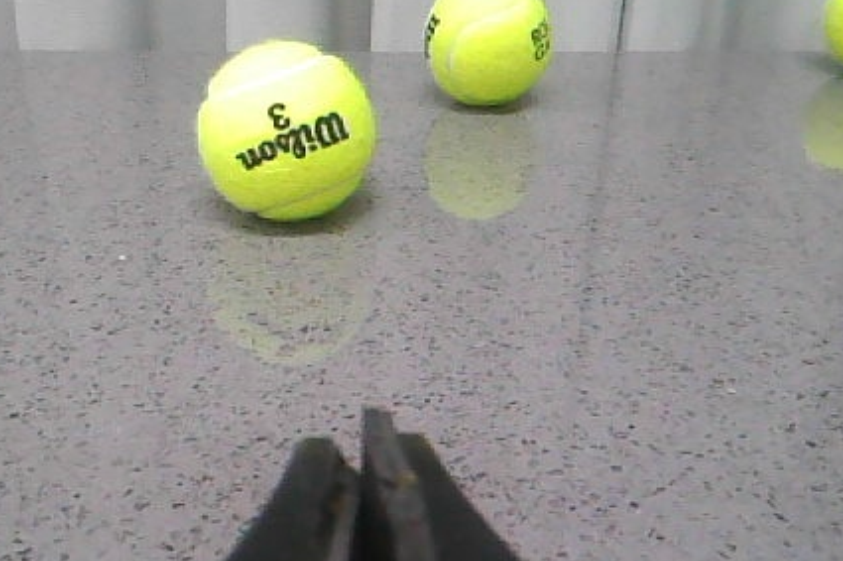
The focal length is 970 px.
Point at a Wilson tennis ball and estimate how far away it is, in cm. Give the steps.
Location: (286, 131)
Opposite edges: (286, 42), (286, 221)
Apparent size = 221 - 42 = 179 px
True size: about 6.9 cm
Distance = focal length * true size / apparent size = 970 * 6.9 / 179 = 37.4 cm
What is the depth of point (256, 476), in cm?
24.8
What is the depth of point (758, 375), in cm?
28.9
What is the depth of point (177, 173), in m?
0.45
